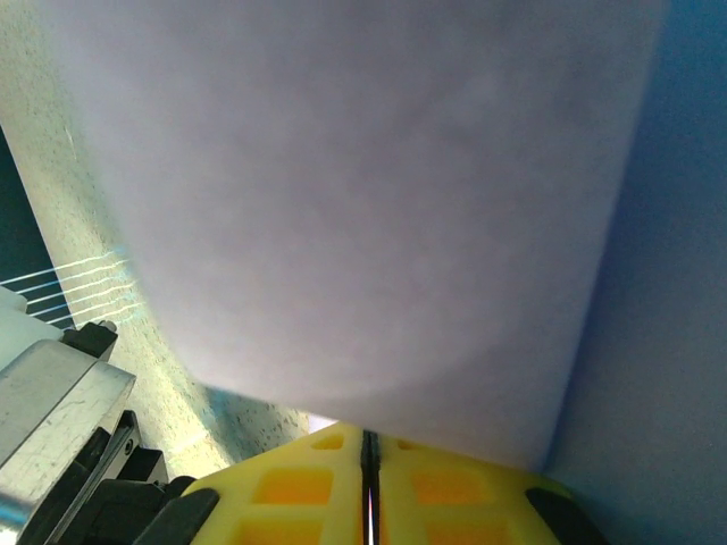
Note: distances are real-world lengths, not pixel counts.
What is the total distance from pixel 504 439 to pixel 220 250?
0.09 m

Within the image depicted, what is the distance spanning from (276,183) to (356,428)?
5.4 cm

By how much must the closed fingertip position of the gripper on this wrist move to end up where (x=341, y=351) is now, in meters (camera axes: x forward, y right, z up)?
(0.006, -0.007, 0.018)

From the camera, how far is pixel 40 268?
569mm

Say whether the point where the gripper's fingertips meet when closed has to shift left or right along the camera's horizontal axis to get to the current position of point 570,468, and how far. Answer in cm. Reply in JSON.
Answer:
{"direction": "right", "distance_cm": 2.8}

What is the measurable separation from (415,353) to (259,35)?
69 millimetres

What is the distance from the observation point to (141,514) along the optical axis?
137mm

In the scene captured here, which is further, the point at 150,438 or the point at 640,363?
the point at 150,438

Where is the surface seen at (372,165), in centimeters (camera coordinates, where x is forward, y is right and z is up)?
(7.7, 0.1, 1.9)

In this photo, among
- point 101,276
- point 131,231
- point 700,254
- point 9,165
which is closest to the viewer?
point 700,254

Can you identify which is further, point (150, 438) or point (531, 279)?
point (150, 438)

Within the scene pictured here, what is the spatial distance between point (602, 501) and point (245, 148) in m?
0.10

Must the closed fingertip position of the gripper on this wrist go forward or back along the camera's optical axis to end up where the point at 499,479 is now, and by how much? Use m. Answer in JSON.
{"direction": "back", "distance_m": 0.028}

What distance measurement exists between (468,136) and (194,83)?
0.08 metres

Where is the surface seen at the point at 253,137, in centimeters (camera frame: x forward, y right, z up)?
(10.0, -2.5, 3.1)

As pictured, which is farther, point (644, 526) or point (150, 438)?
point (150, 438)

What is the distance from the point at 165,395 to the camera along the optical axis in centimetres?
26.8

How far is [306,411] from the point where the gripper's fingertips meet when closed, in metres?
0.03

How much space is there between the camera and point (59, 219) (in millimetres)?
368

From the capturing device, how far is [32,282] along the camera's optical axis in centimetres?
57.2

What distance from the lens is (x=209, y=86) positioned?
0.11 metres

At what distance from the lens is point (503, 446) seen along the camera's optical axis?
7.4 centimetres

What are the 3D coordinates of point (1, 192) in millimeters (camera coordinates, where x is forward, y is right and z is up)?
(511, -422, 98)

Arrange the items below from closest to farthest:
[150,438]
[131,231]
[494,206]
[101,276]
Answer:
1. [494,206]
2. [131,231]
3. [101,276]
4. [150,438]

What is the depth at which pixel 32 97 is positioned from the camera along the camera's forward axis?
277mm

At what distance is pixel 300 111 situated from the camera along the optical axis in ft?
0.28

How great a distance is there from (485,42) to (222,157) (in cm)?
7.6
